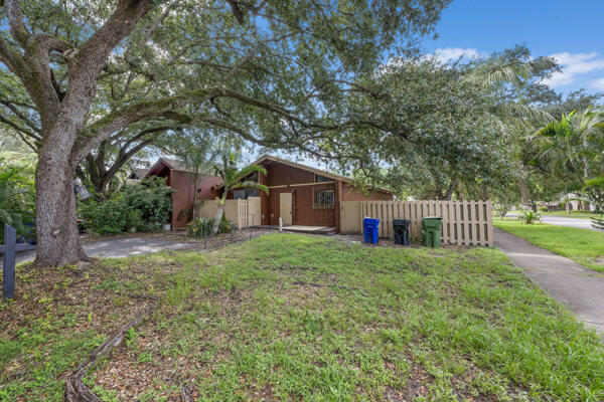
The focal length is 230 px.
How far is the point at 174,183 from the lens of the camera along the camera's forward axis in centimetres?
1385

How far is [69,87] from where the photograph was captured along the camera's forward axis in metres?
4.38

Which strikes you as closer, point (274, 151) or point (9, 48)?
point (9, 48)

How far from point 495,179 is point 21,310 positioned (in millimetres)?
8440

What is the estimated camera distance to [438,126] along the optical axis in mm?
4828

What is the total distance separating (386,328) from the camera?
2.75 metres

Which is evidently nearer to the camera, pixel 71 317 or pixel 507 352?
pixel 507 352

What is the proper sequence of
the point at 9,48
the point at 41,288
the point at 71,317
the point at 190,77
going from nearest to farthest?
1. the point at 71,317
2. the point at 41,288
3. the point at 9,48
4. the point at 190,77

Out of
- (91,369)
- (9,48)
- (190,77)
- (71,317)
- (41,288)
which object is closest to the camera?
(91,369)

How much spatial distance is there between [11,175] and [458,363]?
9.71 metres

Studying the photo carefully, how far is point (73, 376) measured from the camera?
1975mm

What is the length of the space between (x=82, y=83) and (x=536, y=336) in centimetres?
778

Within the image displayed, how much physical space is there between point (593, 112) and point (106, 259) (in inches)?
592

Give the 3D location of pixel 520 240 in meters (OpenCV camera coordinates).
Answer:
(8.07, 1.47, 8.66)

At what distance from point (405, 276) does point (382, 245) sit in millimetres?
3761

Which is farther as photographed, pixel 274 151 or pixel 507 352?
pixel 274 151

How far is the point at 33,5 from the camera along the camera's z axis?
602 centimetres

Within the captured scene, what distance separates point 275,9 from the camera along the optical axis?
5684 mm

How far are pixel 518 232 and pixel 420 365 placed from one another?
11.9 metres

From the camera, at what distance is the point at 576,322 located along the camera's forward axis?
273 centimetres

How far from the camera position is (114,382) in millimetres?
1976

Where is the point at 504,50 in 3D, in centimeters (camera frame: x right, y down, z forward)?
(1240, -920, 1437)

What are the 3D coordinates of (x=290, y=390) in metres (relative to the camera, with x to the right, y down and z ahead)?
(-0.09, 1.52, 1.88)
